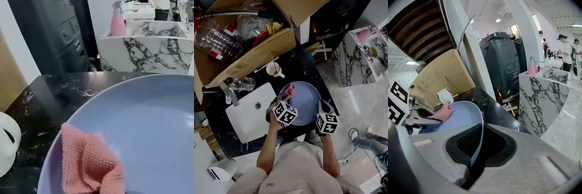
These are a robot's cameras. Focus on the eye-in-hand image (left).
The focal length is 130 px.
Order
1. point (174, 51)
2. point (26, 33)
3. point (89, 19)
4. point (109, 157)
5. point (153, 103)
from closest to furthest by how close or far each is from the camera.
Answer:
point (109, 157) < point (153, 103) < point (174, 51) < point (26, 33) < point (89, 19)

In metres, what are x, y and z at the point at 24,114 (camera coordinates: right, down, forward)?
(-0.128, 0.027, 0.220)

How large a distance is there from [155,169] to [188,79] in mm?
125

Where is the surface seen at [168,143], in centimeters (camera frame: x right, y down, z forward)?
(8.3, 5.1, 13.3)

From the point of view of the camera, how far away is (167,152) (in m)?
0.127

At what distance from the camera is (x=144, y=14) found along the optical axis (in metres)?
1.328

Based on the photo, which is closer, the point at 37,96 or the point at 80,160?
the point at 80,160

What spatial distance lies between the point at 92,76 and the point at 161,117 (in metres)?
0.158

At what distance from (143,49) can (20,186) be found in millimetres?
665

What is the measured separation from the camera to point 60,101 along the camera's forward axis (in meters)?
0.224

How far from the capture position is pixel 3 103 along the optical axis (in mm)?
244

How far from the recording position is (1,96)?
23.7cm

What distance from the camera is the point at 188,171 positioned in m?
0.106

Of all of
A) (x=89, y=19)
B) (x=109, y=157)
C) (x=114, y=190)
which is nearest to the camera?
(x=114, y=190)

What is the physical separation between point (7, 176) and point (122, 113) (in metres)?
0.167

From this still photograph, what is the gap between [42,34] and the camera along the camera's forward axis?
0.675 metres

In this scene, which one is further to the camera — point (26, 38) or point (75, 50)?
point (75, 50)

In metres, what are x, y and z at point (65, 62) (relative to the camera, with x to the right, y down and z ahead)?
(-0.187, -0.212, 0.811)

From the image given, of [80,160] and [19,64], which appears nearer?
[80,160]

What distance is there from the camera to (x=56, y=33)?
72.1 centimetres

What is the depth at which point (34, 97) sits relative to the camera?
256 millimetres

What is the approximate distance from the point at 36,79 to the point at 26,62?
0.262 m

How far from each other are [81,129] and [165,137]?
0.319 ft
